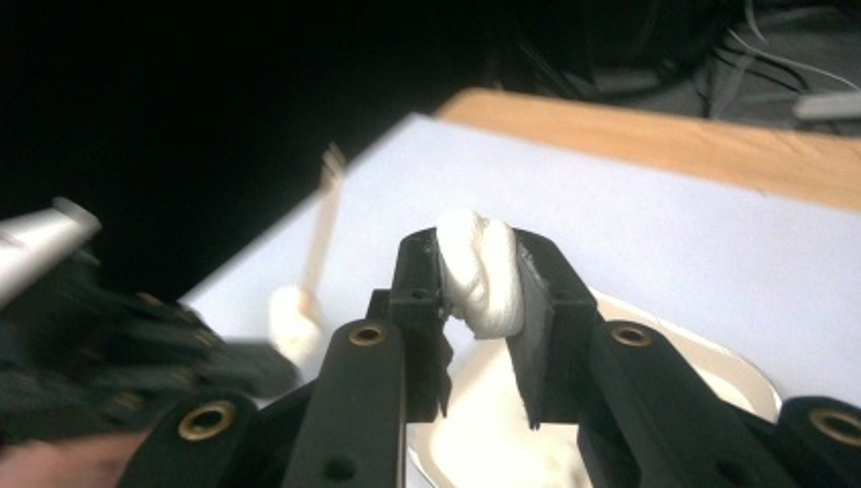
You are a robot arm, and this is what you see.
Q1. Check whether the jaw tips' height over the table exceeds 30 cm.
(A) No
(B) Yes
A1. (A)

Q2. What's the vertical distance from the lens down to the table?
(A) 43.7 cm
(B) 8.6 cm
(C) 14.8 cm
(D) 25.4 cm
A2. (D)

